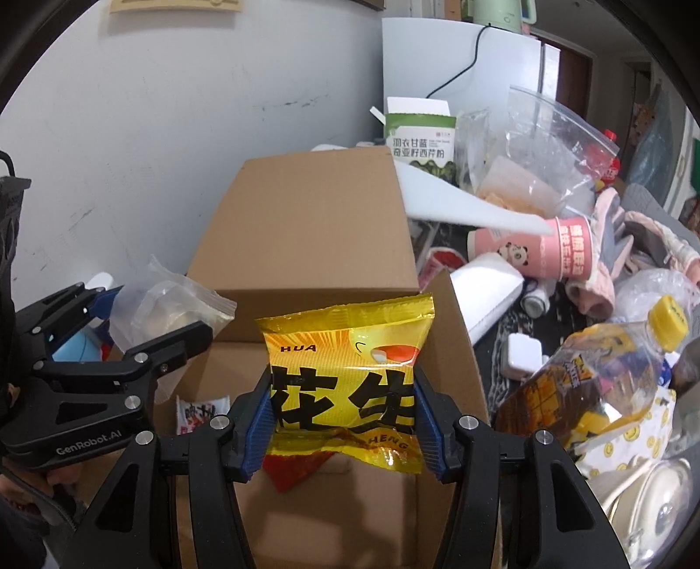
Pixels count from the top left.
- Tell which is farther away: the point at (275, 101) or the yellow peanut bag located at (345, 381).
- the point at (275, 101)
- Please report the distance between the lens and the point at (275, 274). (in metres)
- 0.241 metres
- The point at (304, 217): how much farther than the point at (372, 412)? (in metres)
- 0.185 metres
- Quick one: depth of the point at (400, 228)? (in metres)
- 0.262 metres
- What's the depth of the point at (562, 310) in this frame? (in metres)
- 0.305 metres
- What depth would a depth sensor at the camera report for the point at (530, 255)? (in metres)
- 0.275 metres
